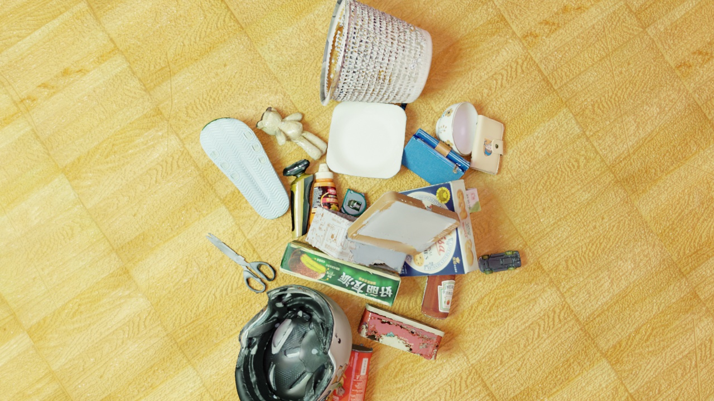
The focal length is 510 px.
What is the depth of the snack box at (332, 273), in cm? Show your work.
Edge pixels: (283, 255), (398, 292)
Actual size across the view ≈ 25.0 cm
Apparent size = √((398 − 283)² + (292 − 255)²) = 121 px
Depth = focal length × actual size / apparent size = 510 × 25.0 / 121 = 105.4 cm
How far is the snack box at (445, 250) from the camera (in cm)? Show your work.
Edge pixels: (439, 183), (439, 275)
Actual size across the view ≈ 18.7 cm
Apparent size = 275 − 183 = 92 px
Depth = focal length × actual size / apparent size = 510 × 18.7 / 92 = 103.7 cm
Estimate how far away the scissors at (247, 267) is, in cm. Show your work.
Edge pixels: (206, 237), (275, 273)
Actual size across the view ≈ 16.9 cm
Apparent size = √((275 − 206)² + (273 − 237)²) = 78 px
Depth = focal length × actual size / apparent size = 510 × 16.9 / 78 = 110.5 cm
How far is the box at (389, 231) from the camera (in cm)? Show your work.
Edge pixels: (335, 246), (459, 218)
Actual size across the view ≈ 24.2 cm
Apparent size = √((459 − 335)² + (246 − 218)²) = 127 px
Depth = focal length × actual size / apparent size = 510 × 24.2 / 127 = 97.2 cm
